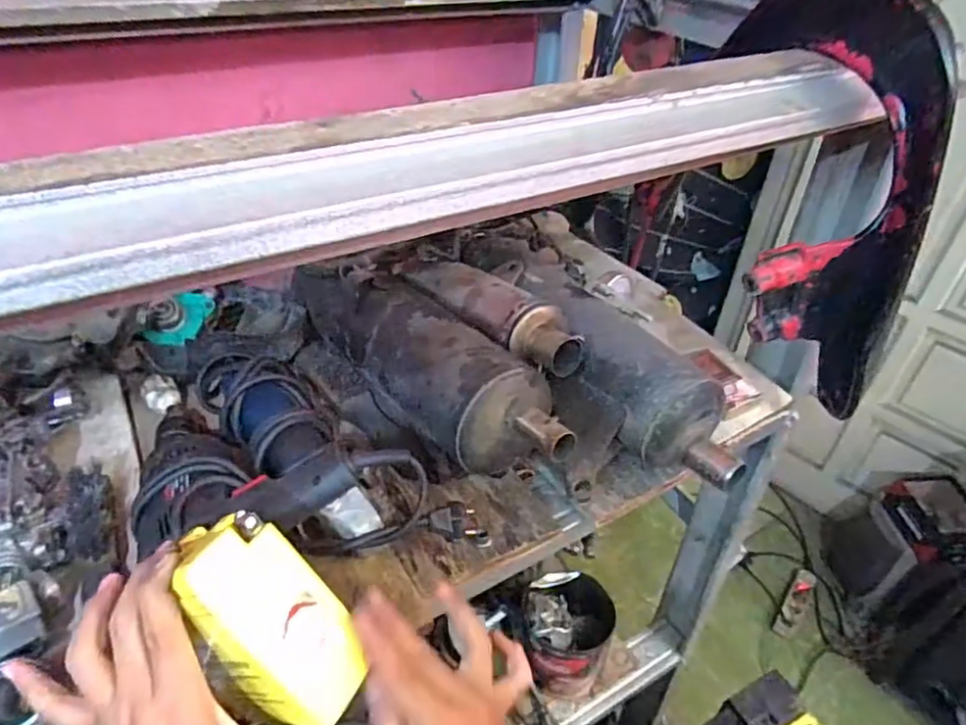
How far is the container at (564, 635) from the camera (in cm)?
102.2
